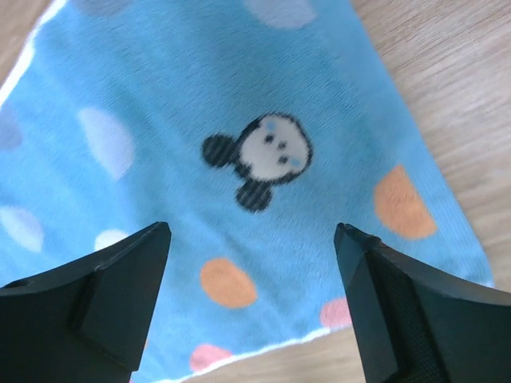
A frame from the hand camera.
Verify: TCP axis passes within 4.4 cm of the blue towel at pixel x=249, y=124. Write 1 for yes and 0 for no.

1

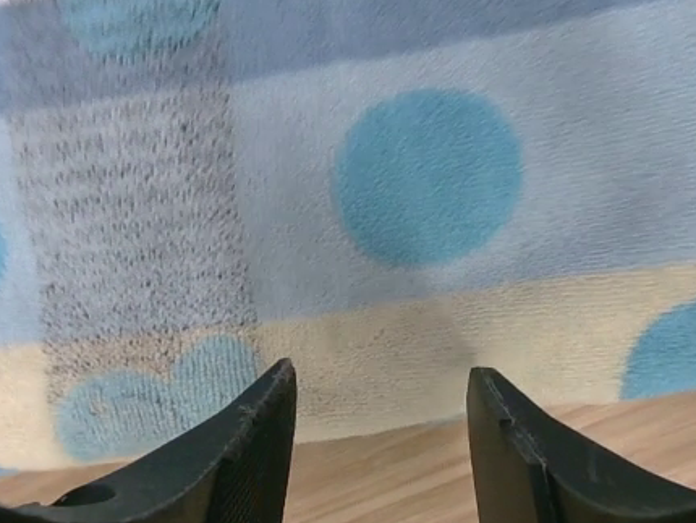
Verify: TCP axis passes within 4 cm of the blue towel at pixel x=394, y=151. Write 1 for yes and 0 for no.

1

